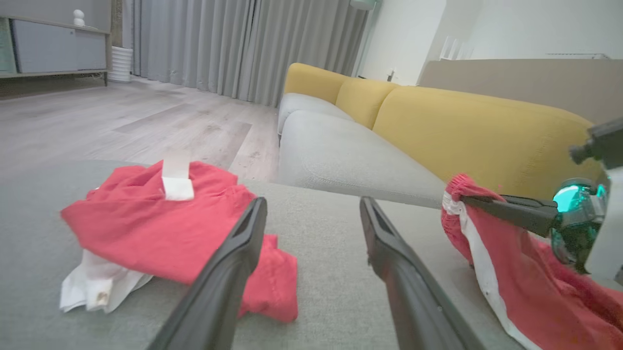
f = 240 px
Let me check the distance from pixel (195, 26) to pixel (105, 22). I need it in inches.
Approximately 38 inches.

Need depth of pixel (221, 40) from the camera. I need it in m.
Approximately 3.03 meters.

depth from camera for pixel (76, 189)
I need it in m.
Roughly 0.28 meters from the viewpoint.

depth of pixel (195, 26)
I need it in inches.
Its depth is about 116 inches.

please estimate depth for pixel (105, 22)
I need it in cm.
Approximately 233 centimeters.

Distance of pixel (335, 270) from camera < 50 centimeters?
Yep

